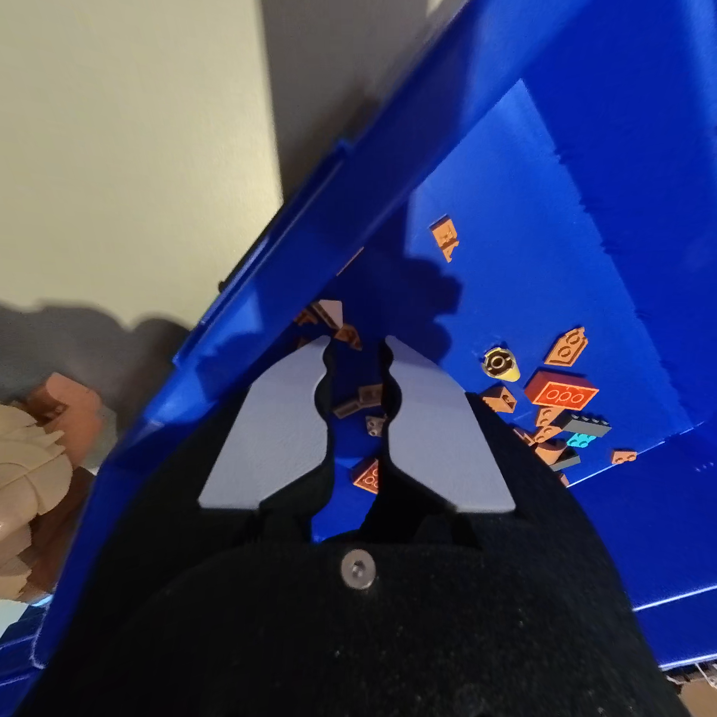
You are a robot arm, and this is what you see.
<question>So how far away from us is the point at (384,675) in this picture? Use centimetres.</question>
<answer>4.0cm</answer>
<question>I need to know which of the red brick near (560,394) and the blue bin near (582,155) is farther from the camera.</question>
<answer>the red brick</answer>
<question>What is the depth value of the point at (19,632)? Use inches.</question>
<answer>11.3in</answer>
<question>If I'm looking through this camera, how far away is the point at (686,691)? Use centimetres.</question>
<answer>94.5cm</answer>
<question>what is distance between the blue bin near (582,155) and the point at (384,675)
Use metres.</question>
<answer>0.143m</answer>
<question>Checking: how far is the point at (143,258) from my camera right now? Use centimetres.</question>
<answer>12.1cm</answer>
